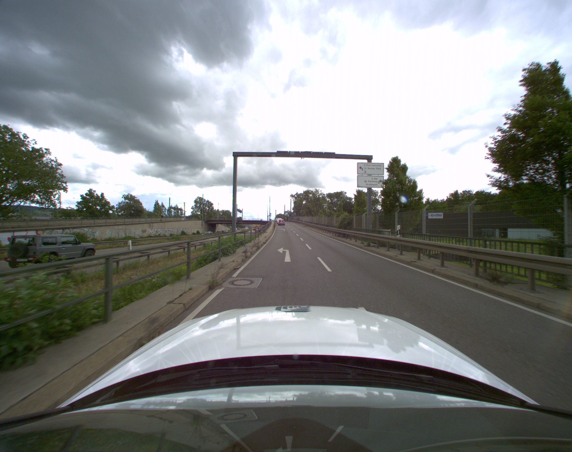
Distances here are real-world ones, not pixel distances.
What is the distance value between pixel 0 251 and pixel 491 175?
1892 centimetres

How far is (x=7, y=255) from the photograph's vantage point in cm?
932

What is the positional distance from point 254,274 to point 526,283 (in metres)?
7.06

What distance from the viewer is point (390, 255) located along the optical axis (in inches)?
389

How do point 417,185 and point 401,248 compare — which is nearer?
point 401,248

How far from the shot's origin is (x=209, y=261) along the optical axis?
369 inches

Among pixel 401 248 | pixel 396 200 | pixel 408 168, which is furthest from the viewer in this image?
pixel 408 168

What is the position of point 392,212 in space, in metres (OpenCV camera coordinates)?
(6.72, -0.81, 13.99)

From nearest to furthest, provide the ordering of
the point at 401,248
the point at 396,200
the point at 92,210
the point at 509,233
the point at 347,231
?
the point at 509,233
the point at 401,248
the point at 396,200
the point at 347,231
the point at 92,210

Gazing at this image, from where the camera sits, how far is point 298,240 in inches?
738

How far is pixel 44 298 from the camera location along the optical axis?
2.39 meters

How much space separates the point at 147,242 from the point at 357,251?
29.0 meters

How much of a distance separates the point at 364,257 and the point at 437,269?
10.8 feet

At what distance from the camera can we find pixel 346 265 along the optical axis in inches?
311

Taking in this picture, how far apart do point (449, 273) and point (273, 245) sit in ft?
35.0

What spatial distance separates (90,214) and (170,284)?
64.5m

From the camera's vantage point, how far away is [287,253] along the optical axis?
11.2m

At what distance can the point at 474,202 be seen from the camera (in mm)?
7304

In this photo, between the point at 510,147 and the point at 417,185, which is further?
the point at 417,185

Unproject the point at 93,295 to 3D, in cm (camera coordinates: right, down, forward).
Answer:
(-266, 95, 290)

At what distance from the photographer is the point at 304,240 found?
19.7m

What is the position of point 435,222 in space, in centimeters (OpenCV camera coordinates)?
(616, -11, 905)

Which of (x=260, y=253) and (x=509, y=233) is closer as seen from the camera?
(x=509, y=233)
